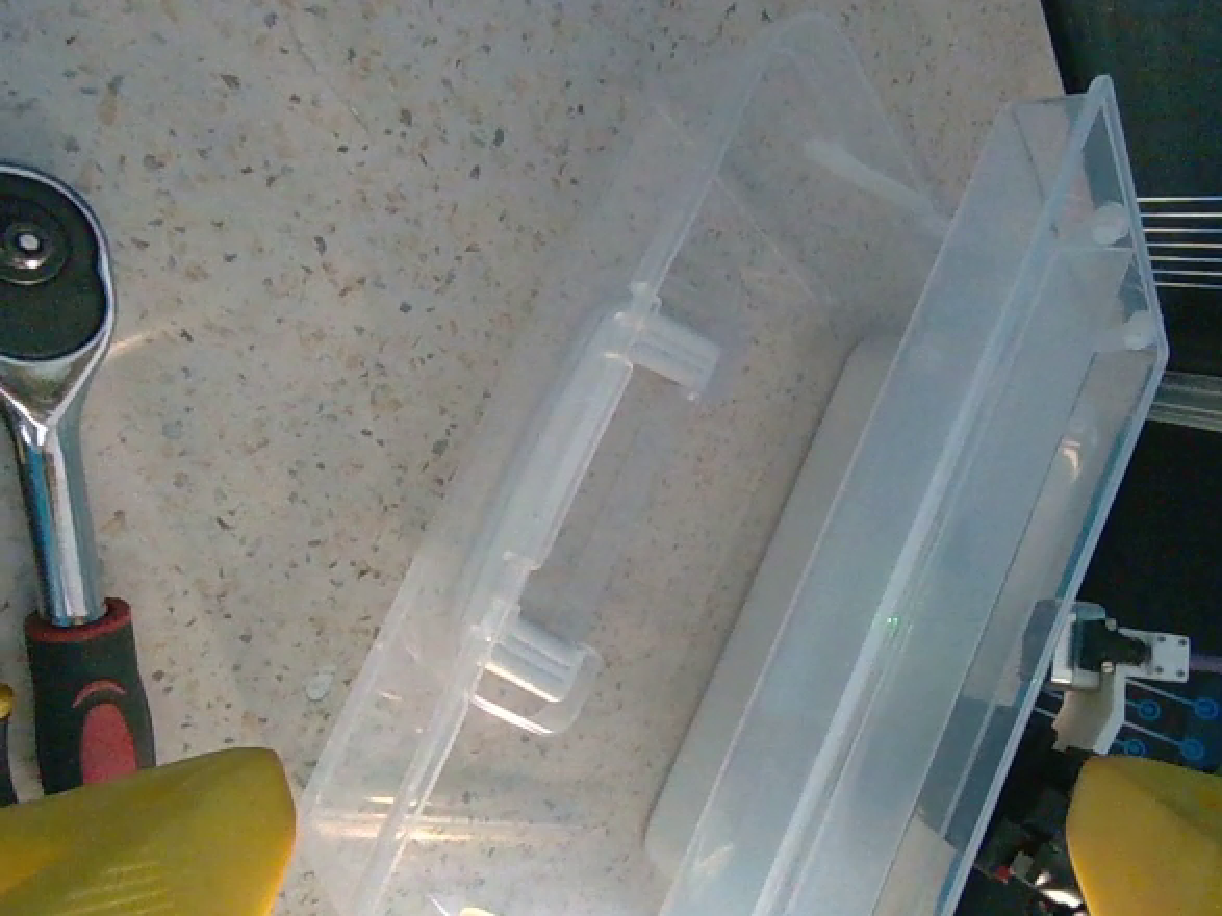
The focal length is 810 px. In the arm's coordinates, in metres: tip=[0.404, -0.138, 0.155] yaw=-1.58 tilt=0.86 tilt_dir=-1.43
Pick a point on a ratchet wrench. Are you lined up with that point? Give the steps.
Ratchet wrench: at (53, 417)
Going straight down, the gripper lands at: (206, 506)
Error right in the picture ~ -0.026 m
Error up in the picture ~ 0.029 m
Picture right, in the arm's axes = (cos(yaw), sin(yaw)) = (cos(-1.58), sin(-1.58)) = (-0.009, -1.000)
Picture up, in the arm's axes = (-sin(yaw), cos(yaw)) = (1.000, -0.009)
Move = error right * picture right + error up * picture up = -0.026 * (-0.009, -1.000) + 0.029 * (1.000, -0.009) = (0.029, 0.026) m
Goal = tip + move = (0.404, -0.138) + (0.029, 0.026) = (0.433, -0.112) m
Length of the move = sqrt(0.029**2 + 0.026**2) = 0.039 m
Lined up (within 0.02 m)? 0.039 >= 0.02, so no
